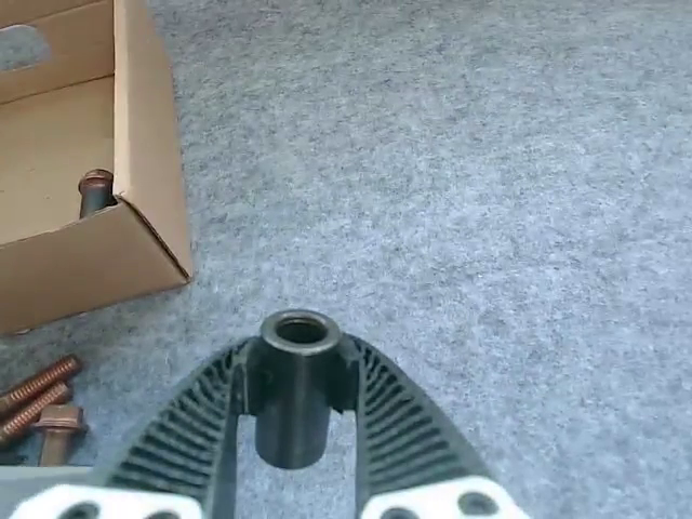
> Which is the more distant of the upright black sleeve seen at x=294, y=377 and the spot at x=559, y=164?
spot at x=559, y=164
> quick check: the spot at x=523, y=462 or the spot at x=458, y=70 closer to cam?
spot at x=523, y=462
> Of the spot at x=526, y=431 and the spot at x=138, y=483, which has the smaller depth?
spot at x=138, y=483
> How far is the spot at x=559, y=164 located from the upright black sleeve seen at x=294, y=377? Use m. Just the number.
0.194
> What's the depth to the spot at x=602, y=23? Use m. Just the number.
0.298
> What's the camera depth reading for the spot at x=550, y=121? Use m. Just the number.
0.261
